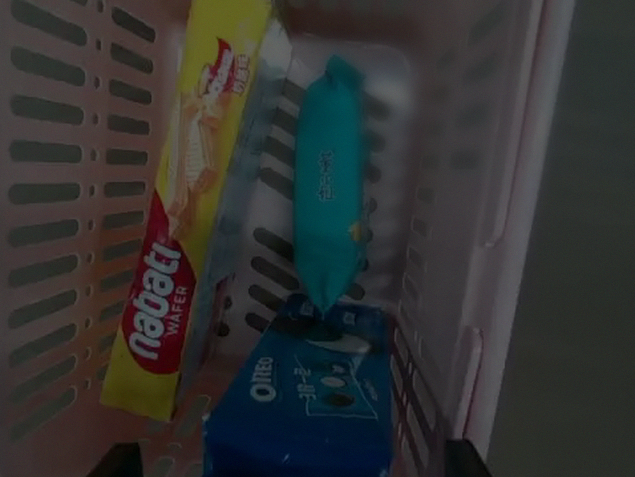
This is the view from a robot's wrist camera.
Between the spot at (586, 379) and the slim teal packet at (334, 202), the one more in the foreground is the slim teal packet at (334, 202).
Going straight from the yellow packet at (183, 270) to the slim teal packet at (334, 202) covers 3 inches.
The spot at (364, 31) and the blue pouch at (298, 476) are 9 inches apart.
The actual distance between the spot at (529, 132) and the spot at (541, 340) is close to 8 inches.
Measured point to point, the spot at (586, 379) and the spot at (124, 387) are 11 inches apart.
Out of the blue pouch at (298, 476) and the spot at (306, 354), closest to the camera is the blue pouch at (298, 476).
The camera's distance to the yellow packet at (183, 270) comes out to 9 inches.
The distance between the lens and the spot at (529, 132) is 6 inches.
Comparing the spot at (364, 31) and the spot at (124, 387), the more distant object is the spot at (364, 31).
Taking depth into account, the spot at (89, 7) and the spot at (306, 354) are 7 inches apart.
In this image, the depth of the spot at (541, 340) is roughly 13 inches.
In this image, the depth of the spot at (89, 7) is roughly 9 inches.
